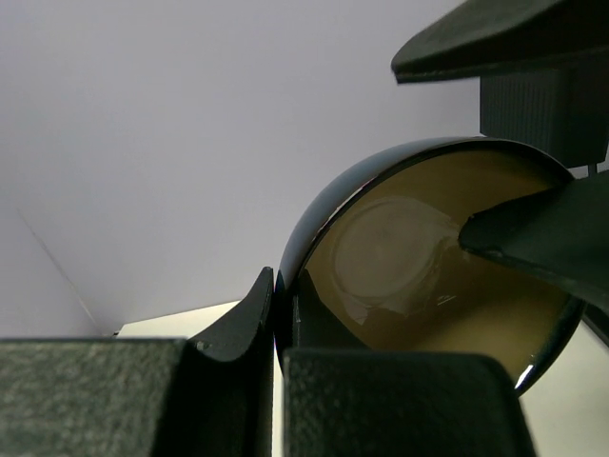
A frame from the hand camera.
Which is farther from the spot the photo was taken from, pixel 176,117 or pixel 456,287?
(a) pixel 176,117
(b) pixel 456,287
a
Which is farther from the spot the photo was taken from, pixel 102,253 or pixel 449,286?
(a) pixel 102,253
(b) pixel 449,286
a
Which is farther from the spot the photo was taken from, pixel 217,236 or pixel 350,288?
(a) pixel 350,288
(b) pixel 217,236
b
How far does pixel 417,67 lie from the point of view of this shot?
(a) 0.080 m
(b) 0.055 m
(c) 0.038 m
(d) 0.026 m
a
